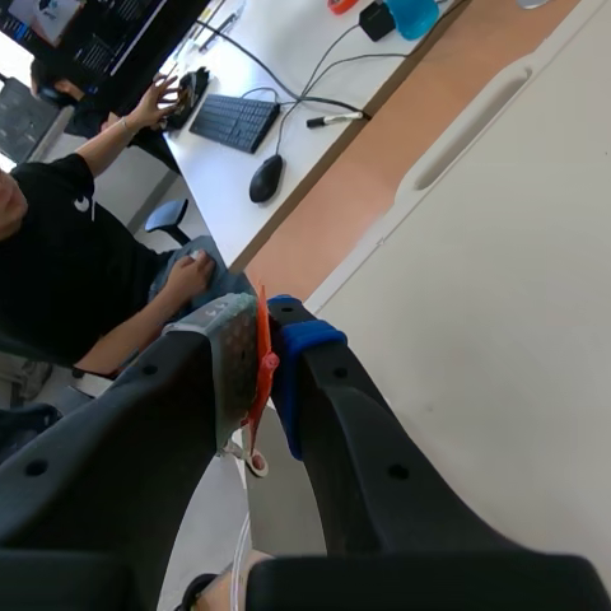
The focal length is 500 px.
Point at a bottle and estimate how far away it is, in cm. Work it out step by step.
Pixel: (410, 18)
Edges: (395, 20), (435, 20)
Size in pixels = 435 − 395 = 40 px
Physical size ≈ 6.4 cm
Distance from the camera = focal length × physical size ÷ size in pixels = 500 × 6.4 ÷ 40 = 80.0 cm
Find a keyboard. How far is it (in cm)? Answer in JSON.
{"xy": [238, 124], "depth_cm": 110.2}
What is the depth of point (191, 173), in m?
1.208
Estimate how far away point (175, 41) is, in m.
1.129
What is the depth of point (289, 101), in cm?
100.7
